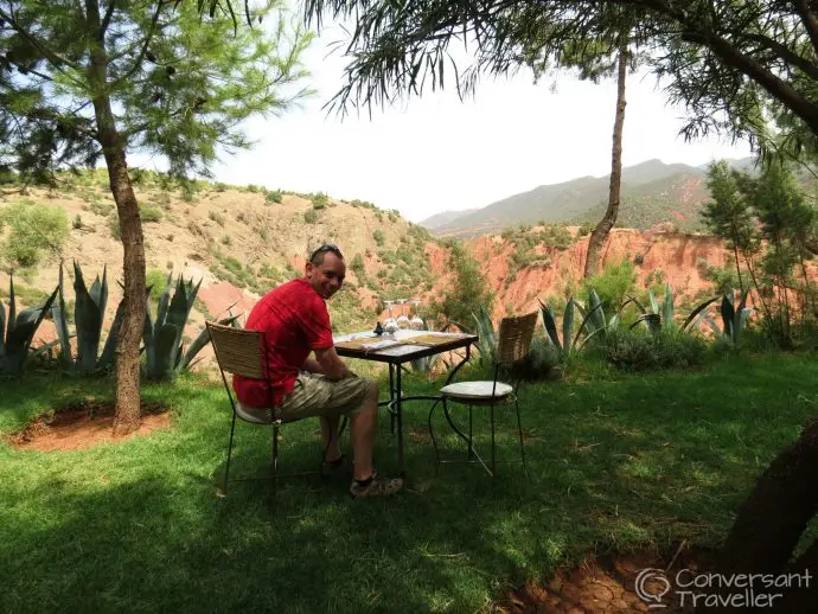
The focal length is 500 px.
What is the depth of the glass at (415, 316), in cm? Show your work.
Opposite edges: (417, 298), (417, 330)
Actual span ≈ 24.9 cm
Apparent span = 330 − 298 = 32 px
Depth = focal length × actual span ÷ apparent span = 500 × 24.9 ÷ 32 = 389.1 cm
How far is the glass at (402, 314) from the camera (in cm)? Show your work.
Opposite edges: (403, 299), (402, 328)
Actual span ≈ 22.2 cm
Apparent span = √((403 − 402)² + (328 − 299)²) = 29 px
Depth = focal length × actual span ÷ apparent span = 500 × 22.2 ÷ 29 = 382.8 cm
